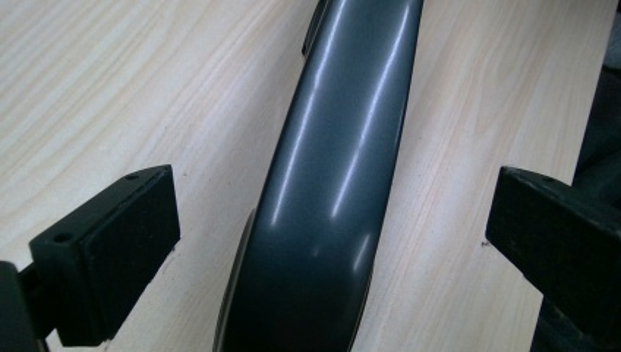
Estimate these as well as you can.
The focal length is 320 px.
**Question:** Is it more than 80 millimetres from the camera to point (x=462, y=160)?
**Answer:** Yes.

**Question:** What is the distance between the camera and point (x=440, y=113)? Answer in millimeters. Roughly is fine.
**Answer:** About 197 millimetres.

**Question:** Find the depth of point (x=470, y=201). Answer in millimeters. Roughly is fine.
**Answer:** About 181 millimetres.

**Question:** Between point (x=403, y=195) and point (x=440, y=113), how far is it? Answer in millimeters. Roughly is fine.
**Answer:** About 61 millimetres.

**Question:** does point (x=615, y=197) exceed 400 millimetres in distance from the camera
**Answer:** No.

